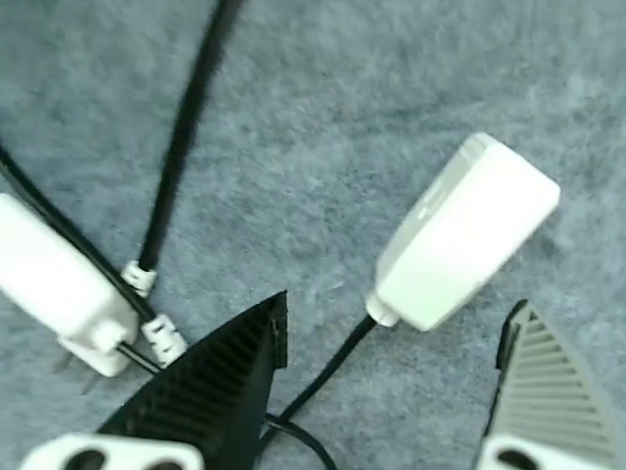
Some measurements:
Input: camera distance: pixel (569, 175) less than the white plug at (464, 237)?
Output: nope
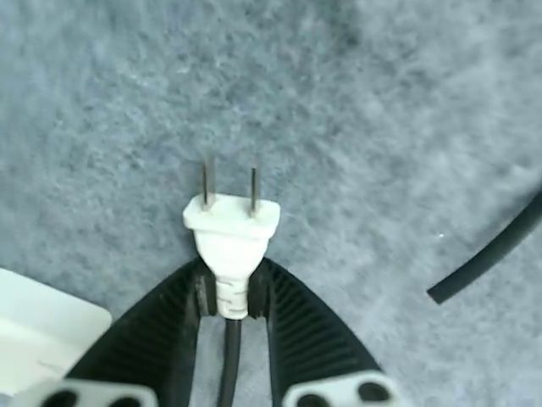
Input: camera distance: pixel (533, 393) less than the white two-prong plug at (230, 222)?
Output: nope
